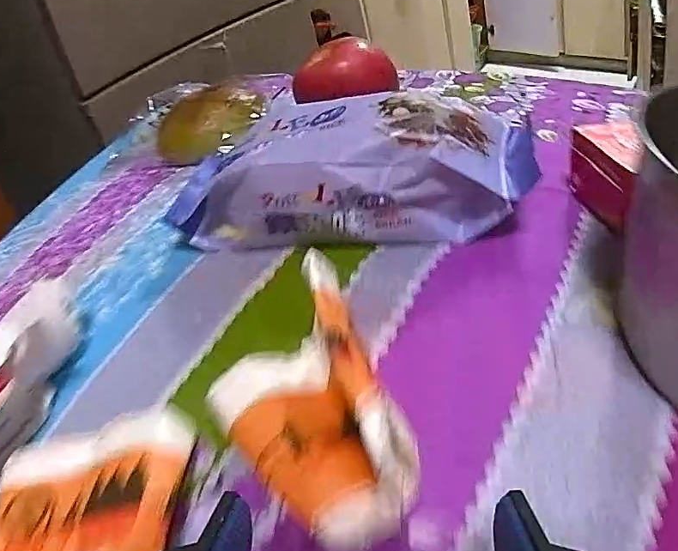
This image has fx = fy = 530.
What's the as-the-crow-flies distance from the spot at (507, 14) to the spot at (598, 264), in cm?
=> 272.5 centimetres
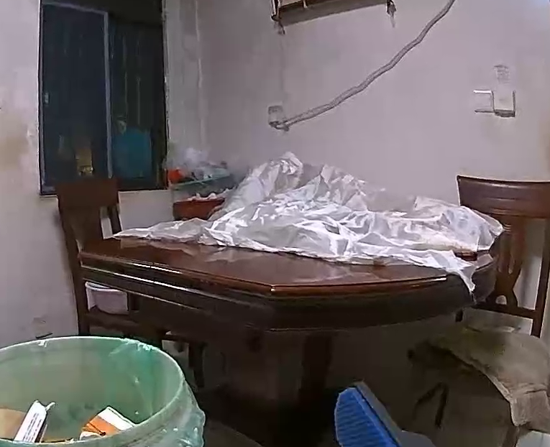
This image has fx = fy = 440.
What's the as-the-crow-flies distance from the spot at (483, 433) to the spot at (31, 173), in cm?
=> 210.6 centimetres
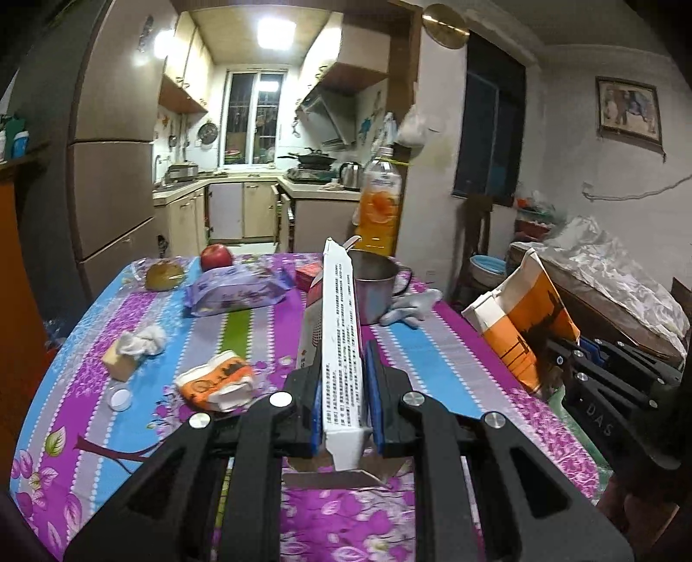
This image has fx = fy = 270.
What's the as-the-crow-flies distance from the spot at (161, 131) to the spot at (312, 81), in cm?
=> 163.6 centimetres
